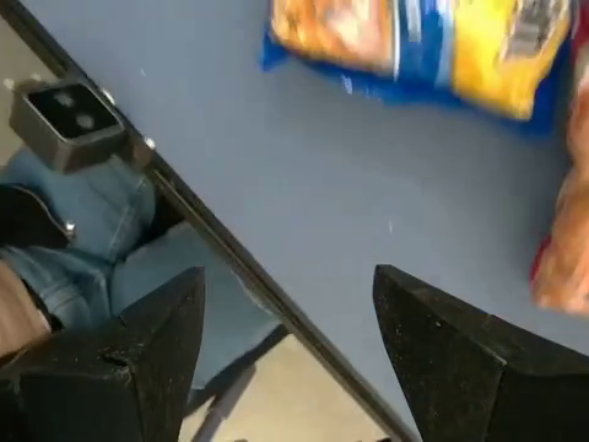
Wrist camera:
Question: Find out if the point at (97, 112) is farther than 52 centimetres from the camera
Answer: no

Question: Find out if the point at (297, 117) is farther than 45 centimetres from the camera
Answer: no

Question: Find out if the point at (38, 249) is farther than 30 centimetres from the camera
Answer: yes

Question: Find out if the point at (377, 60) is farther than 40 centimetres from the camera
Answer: no

